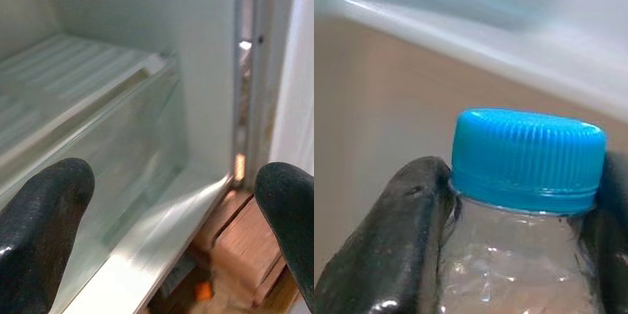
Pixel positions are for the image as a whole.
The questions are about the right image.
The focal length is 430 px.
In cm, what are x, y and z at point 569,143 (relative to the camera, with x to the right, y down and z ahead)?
(1.8, -0.2, 7.8)

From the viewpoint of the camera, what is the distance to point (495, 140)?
0.080 meters

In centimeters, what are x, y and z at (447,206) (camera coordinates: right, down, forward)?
(-0.5, 1.0, 8.6)

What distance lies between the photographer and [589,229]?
0.086 m

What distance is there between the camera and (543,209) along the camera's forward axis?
0.080 metres

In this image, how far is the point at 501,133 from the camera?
0.259 feet

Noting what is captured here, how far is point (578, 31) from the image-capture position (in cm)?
19.6

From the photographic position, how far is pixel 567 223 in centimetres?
8.3

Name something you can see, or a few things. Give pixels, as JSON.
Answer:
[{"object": "blue-capped water bottle", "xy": [527, 219]}]

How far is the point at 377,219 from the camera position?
71 millimetres

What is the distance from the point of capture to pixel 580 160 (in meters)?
0.079
